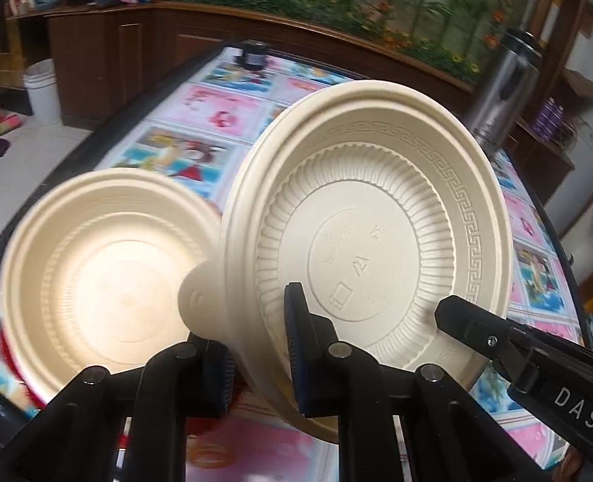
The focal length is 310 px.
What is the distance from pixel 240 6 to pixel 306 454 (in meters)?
1.485

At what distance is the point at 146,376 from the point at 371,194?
12.9cm

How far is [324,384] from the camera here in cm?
7.7

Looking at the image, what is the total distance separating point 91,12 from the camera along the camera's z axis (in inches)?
33.73

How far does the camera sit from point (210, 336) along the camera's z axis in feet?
0.296

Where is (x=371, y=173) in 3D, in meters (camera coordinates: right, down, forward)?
(0.038, -0.033, 0.149)

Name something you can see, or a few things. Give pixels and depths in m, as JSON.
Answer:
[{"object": "large cream bowl", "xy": [375, 244], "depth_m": 0.154}, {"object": "smaller cream bowl", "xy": [109, 268], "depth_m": 0.178}, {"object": "steel thermos", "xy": [504, 86], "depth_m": 0.446}, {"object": "white bucket", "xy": [41, 87], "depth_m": 1.132}]

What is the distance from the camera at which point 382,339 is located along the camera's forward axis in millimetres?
153

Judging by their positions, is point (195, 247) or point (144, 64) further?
point (144, 64)

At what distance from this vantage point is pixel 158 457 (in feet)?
0.146

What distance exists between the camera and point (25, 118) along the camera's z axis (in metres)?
1.296

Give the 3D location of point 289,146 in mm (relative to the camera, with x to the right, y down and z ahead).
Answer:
(-2, -32, 101)

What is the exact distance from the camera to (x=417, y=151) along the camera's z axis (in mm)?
142

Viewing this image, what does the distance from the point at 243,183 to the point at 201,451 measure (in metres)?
0.182

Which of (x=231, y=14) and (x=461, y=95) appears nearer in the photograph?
(x=231, y=14)

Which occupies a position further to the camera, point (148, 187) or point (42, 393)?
point (148, 187)

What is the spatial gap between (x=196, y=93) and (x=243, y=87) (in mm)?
91

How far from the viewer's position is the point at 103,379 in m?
0.065
